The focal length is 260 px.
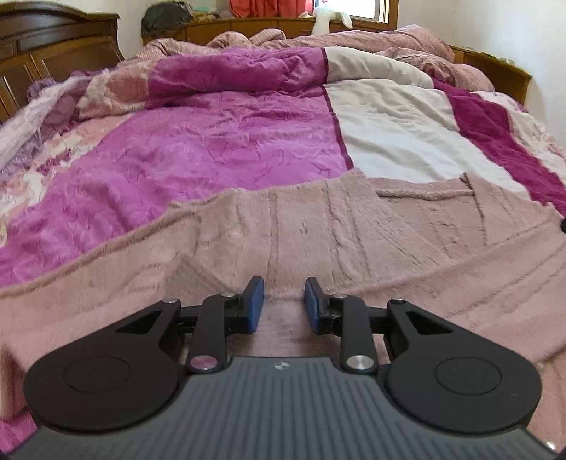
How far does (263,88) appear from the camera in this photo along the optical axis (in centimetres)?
49.4

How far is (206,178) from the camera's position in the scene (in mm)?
258

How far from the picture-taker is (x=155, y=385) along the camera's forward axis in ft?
0.15

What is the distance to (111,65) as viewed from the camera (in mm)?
1127

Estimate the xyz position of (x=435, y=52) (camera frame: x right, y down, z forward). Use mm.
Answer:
(603, -668, 755)

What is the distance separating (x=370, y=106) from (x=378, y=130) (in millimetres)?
113

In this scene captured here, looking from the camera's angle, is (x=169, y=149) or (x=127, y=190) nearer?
(x=127, y=190)

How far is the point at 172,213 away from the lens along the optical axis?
17.0 centimetres

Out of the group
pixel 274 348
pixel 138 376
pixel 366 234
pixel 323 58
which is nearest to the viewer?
pixel 138 376

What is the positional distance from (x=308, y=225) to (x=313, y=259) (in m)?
0.03

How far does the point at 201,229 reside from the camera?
0.613 feet

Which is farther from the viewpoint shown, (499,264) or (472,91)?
(472,91)

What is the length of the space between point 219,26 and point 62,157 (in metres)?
1.96

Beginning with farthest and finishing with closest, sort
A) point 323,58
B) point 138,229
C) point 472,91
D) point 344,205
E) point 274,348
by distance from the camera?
1. point 472,91
2. point 323,58
3. point 344,205
4. point 138,229
5. point 274,348

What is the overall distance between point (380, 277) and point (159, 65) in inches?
22.22

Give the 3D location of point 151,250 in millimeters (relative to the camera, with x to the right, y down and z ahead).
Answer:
(-80, 17, 147)

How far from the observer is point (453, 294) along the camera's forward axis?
0.15 meters

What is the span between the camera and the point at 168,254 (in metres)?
0.14

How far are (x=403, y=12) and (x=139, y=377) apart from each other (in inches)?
116.08

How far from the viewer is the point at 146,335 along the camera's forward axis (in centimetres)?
6.5

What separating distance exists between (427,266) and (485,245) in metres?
0.08

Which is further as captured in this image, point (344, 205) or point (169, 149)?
point (169, 149)

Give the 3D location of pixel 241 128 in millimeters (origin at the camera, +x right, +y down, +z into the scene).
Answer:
(-62, -140, 376)
